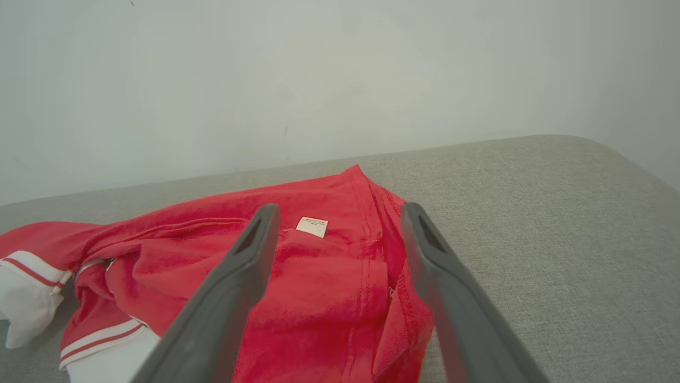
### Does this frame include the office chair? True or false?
False

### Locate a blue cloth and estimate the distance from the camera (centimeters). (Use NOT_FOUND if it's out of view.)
NOT_FOUND

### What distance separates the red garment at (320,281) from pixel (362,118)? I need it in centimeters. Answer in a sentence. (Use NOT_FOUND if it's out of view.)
It comes to 41.3cm.

